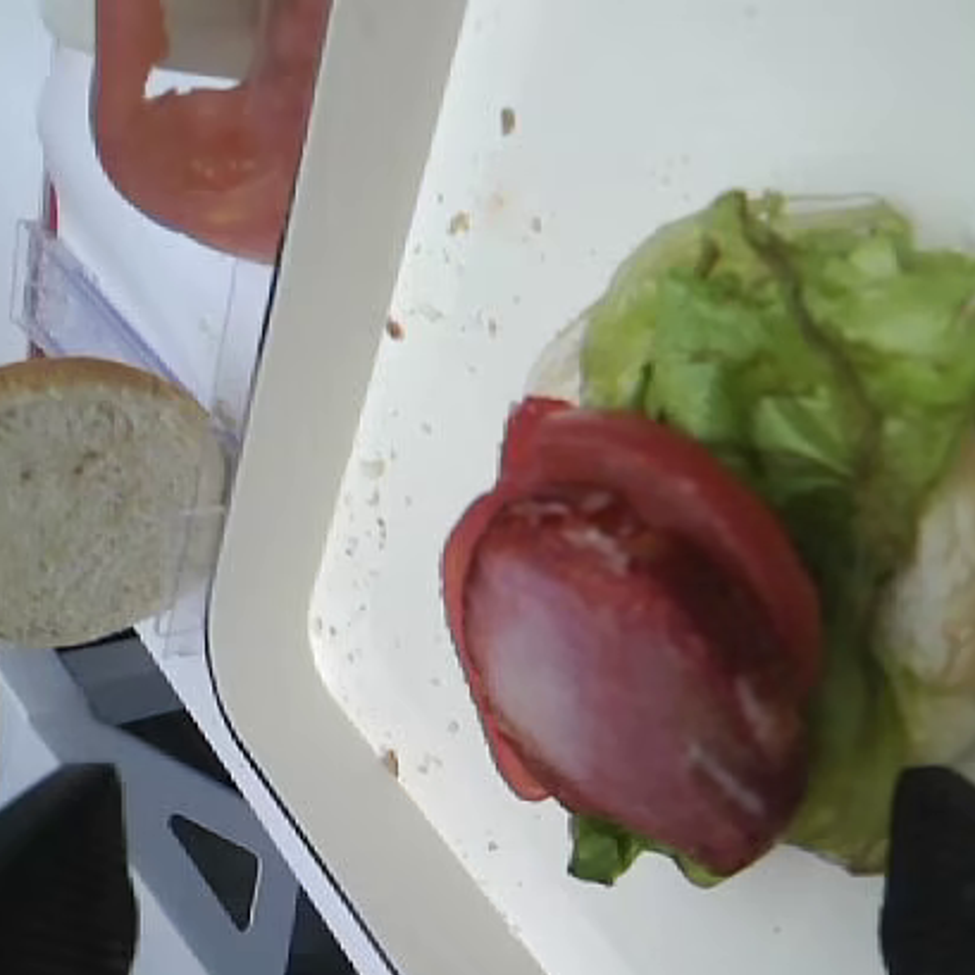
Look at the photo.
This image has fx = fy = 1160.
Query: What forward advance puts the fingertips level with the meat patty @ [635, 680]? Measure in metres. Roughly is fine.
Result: That'd be 0.02 meters.
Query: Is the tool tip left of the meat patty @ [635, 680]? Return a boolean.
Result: true
